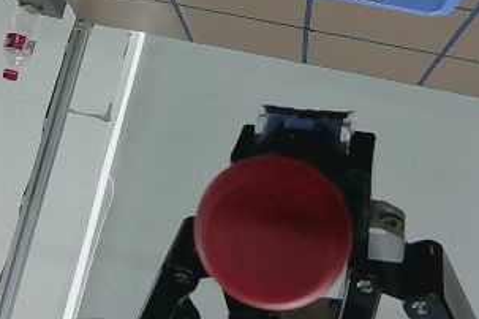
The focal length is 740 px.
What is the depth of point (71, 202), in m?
2.630
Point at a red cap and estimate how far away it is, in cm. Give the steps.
Pixel: (274, 232)
Opposite edges: (217, 177), (328, 287)
Size in the image = √((328 − 217)² + (287 − 177)²) = 156 px
Physical size ≈ 4.0 cm
Depth = focal length × physical size ÷ size in the image = 740 × 4.0 ÷ 156 = 19.0 cm
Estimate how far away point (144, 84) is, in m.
2.689
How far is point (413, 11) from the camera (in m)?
1.016
